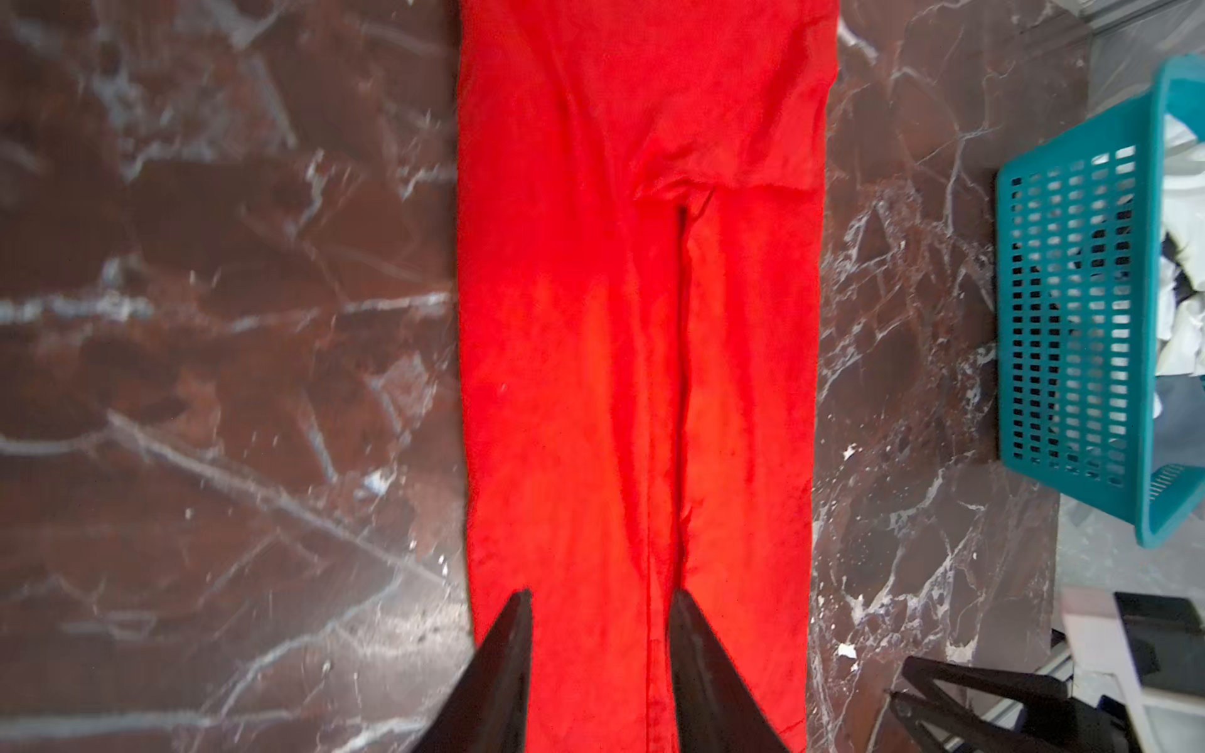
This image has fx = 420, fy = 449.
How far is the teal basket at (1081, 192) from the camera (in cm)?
32.1
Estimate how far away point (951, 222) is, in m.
0.38
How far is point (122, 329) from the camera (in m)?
0.15
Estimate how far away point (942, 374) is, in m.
0.39
